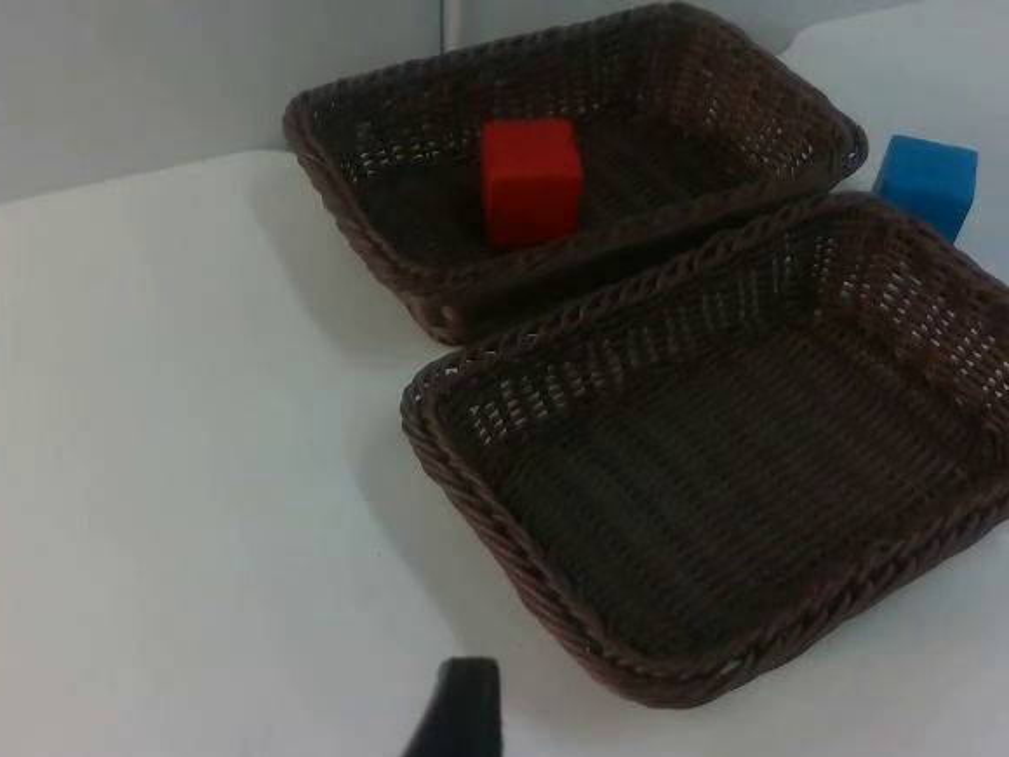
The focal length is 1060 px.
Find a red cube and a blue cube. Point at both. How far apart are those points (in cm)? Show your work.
Red cube: at (529, 178), depth ≈ 56.7 cm
Blue cube: at (926, 178), depth ≈ 59.8 cm
Difference across the image ≈ 22.2 cm
Depth difference = 59.8 - 56.7 = 3.1 cm
Total distance = sqrt(difference across the image^2 + depth difference^2) = sqrt(22.2^2 + 3.1^2) = 22.4 cm
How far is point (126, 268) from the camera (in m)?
0.620
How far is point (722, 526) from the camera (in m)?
0.486
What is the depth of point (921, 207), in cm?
59.9
